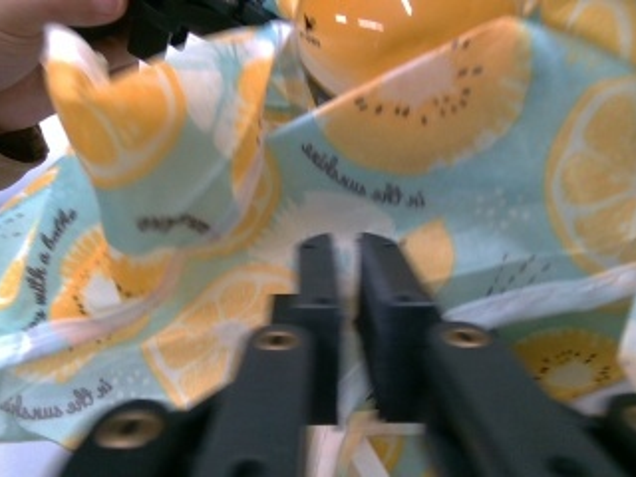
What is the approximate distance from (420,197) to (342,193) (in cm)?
2.6

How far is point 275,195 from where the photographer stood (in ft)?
0.413

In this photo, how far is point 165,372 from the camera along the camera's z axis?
0.119 metres

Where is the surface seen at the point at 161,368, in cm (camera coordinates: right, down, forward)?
(-4.4, 3.7, 12.0)

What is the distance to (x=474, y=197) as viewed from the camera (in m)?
0.124

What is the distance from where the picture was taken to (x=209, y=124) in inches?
4.73

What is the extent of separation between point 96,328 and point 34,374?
21mm

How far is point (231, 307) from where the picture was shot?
0.124 m

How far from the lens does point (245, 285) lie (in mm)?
124

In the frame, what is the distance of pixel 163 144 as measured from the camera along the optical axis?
11.8 cm

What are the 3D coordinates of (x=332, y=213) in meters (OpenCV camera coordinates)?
(0.004, -0.007, 0.113)

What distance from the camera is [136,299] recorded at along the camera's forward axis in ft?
0.443

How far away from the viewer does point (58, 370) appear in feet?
0.425

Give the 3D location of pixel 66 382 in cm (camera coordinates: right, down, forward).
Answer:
(-7.5, 4.3, 12.6)
